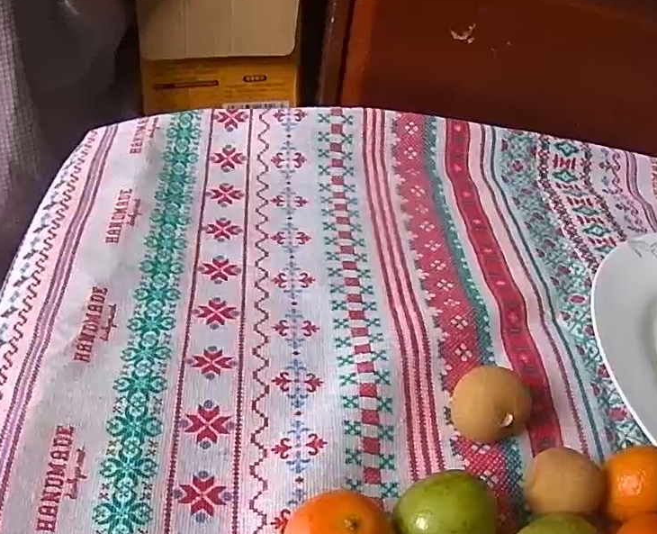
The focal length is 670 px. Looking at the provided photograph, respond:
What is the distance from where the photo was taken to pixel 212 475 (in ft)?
0.70

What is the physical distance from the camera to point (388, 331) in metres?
0.27

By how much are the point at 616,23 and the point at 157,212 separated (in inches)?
11.31

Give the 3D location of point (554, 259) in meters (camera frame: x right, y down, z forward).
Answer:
(0.114, -0.006, 0.328)

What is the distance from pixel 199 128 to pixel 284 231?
3.66 inches

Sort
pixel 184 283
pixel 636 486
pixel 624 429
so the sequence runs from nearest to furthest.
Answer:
pixel 636 486 < pixel 624 429 < pixel 184 283

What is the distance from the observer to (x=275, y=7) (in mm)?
489

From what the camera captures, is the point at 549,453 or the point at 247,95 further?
the point at 247,95

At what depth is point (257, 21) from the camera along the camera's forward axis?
19.52 inches

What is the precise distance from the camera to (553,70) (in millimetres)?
391

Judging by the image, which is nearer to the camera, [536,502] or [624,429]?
[536,502]

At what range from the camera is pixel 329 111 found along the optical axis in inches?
14.79

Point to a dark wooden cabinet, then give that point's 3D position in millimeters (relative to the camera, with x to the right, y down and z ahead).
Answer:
(583, 27), at (149, -152, 371)

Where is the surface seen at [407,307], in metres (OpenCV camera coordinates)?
(0.034, 0.017, 0.287)

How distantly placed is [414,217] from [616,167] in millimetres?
155

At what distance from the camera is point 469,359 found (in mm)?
267

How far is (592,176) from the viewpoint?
1.300 ft
